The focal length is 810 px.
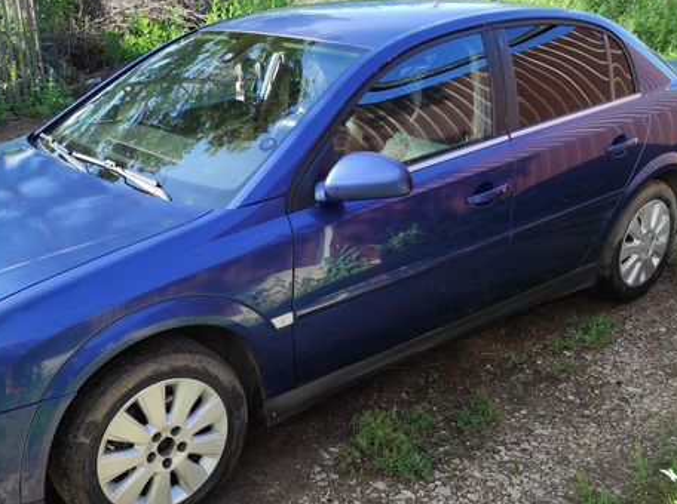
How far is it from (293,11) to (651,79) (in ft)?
6.33

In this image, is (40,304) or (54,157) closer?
(40,304)

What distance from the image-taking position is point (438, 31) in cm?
358

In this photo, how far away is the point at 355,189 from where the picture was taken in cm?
294

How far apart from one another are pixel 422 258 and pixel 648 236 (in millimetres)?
1791

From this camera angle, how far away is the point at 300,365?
3110mm

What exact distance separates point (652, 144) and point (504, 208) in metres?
1.21

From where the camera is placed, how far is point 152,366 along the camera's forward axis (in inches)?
104

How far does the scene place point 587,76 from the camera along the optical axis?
13.6ft

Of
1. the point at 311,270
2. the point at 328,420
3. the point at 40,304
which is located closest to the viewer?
the point at 40,304

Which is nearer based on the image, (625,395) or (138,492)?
(138,492)

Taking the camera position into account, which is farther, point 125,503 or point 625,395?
point 625,395

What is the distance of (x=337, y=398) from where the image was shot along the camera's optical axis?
372 cm

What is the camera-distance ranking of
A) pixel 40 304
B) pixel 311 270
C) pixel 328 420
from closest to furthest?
pixel 40 304 < pixel 311 270 < pixel 328 420

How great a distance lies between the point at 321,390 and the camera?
3226 mm

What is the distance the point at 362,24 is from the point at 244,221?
1249 millimetres

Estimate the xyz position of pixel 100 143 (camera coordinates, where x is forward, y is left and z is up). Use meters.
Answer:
(3.46, 1.03, 0.47)

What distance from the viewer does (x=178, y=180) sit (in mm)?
3088

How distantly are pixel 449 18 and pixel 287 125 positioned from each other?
103cm

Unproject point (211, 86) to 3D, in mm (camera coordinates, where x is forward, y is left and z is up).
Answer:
(3549, 557, 723)

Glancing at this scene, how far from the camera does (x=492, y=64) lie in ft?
12.2

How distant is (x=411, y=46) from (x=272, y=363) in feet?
4.77

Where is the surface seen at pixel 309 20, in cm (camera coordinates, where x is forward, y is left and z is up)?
(381, 14, 107)
